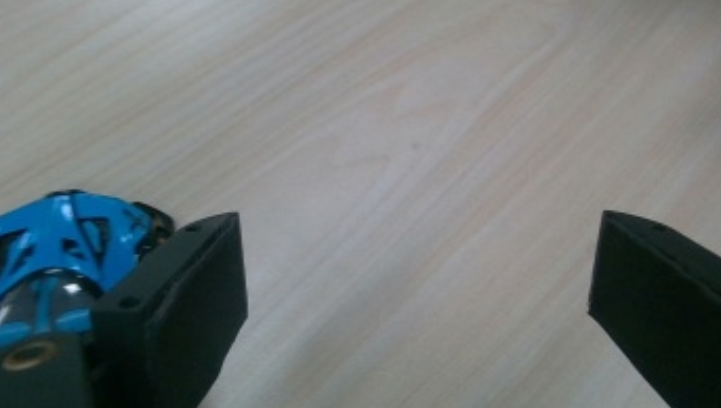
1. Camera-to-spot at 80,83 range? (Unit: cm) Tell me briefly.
Estimated at 19.5 cm.
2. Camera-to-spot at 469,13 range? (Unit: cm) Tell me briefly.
Estimated at 22.8 cm.
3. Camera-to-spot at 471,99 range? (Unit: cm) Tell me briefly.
Estimated at 20.8 cm.
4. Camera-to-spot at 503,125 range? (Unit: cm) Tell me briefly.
Estimated at 20.4 cm.
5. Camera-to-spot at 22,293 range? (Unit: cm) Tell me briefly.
Estimated at 13.9 cm.
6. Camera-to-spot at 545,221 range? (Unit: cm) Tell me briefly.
Estimated at 18.8 cm.
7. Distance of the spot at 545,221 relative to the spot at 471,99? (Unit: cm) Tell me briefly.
Roughly 6.4 cm in a straight line.
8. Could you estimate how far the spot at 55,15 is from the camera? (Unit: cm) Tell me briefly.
About 20.7 cm from the camera.
